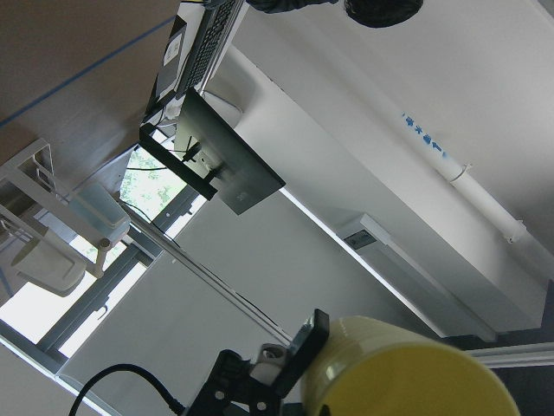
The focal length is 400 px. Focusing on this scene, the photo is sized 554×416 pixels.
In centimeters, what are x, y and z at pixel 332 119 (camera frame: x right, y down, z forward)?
(32.6, -53.7, 237.2)

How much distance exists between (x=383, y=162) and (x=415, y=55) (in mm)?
697

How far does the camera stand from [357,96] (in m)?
2.46

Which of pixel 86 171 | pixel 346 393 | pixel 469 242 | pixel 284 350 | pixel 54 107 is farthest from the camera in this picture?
pixel 469 242

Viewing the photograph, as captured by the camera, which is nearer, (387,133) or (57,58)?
(57,58)

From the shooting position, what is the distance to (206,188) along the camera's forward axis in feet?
3.81

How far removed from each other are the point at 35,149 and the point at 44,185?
144 mm

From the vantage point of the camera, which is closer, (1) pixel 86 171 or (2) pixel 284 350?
(2) pixel 284 350

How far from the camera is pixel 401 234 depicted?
8.626 feet

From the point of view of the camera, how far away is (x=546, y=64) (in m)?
2.14

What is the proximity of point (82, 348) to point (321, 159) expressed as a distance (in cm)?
172.5

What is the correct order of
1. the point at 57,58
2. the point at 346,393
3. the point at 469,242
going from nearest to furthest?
the point at 346,393 < the point at 57,58 < the point at 469,242

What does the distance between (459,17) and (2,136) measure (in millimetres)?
2379

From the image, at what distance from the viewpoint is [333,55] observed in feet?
7.75

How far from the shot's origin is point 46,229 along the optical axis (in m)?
0.62

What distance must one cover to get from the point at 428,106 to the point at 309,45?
90.3cm

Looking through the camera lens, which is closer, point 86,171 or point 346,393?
point 346,393

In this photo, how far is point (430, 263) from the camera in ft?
8.77

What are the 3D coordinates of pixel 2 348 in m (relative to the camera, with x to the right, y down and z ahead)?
(-1.387, 0.697, 2.015)

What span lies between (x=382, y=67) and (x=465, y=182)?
90.8 centimetres

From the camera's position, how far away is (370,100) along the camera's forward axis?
2420 millimetres

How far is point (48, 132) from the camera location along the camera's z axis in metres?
0.59

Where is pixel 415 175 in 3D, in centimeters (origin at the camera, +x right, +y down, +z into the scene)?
(86.4, -21.8, 251.2)
